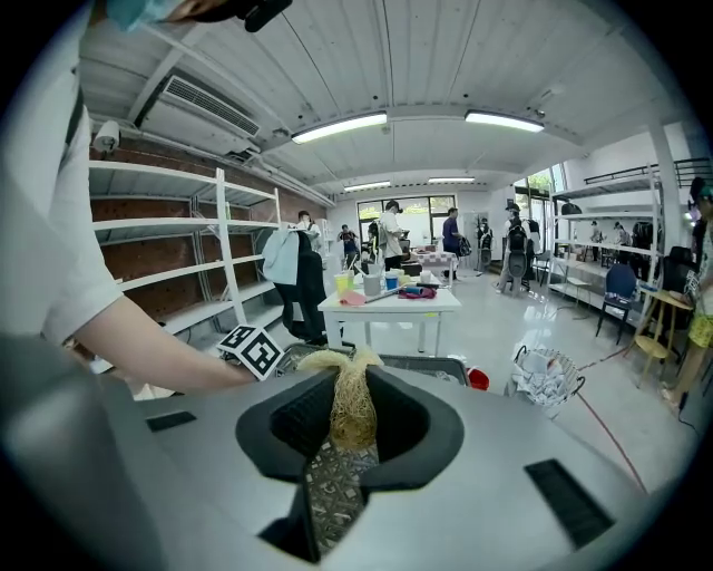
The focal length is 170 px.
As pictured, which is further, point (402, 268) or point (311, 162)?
point (311, 162)

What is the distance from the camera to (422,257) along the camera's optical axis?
7.884 ft

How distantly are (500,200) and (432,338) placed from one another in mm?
5482

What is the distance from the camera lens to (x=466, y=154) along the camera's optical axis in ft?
8.699

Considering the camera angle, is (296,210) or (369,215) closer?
(296,210)

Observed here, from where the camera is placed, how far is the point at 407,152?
2836 mm

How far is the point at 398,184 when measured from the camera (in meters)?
4.538

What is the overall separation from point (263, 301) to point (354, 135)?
3.211 m

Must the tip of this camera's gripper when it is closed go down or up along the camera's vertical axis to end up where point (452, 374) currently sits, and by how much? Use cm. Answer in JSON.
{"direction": "down", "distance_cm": 21.2}

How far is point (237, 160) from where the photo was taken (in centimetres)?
190.9

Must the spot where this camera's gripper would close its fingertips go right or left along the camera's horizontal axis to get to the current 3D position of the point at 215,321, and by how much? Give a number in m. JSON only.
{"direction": "left", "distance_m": 1.773}

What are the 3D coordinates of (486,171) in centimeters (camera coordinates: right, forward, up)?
(315.6, 298.2, 265.7)

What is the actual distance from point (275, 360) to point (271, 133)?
3106mm

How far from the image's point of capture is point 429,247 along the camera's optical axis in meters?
2.929

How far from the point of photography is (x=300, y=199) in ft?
12.817

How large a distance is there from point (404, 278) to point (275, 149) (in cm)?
282.8

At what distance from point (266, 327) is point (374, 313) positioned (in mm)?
2097

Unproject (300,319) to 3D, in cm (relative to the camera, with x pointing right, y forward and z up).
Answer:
(-41.9, 123.9, -28.9)

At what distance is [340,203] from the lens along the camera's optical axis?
16.285 ft

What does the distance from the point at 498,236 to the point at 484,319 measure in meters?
4.154

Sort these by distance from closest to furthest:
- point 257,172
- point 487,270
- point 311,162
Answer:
point 257,172, point 311,162, point 487,270

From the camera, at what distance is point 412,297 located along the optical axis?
70.5cm

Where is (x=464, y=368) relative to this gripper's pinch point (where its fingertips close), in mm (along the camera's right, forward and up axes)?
(326, 302, -201)

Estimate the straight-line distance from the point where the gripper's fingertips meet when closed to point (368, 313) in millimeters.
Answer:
595

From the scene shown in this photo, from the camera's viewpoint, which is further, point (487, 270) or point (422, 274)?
point (487, 270)

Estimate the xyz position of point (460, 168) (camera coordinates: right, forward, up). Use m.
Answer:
(2.454, 3.083, 2.617)

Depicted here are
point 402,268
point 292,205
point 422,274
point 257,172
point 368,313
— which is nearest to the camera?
point 368,313
